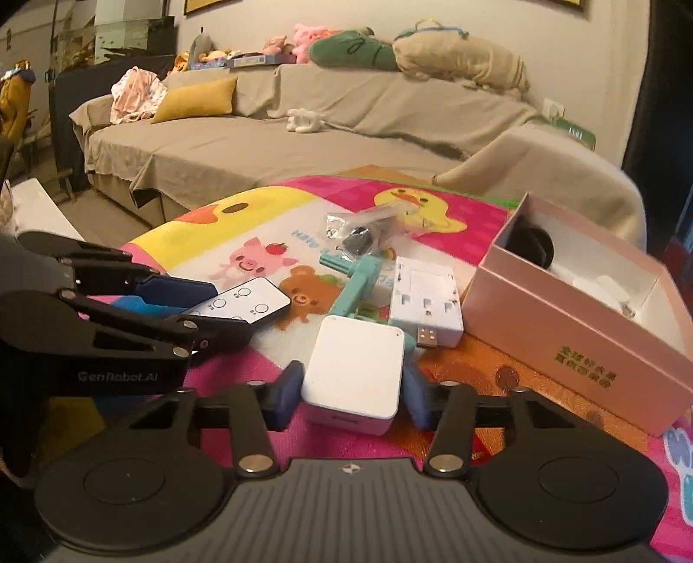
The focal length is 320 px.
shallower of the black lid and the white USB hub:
the white USB hub
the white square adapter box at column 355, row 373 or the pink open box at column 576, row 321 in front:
the white square adapter box
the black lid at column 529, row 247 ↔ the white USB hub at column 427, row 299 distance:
14 cm
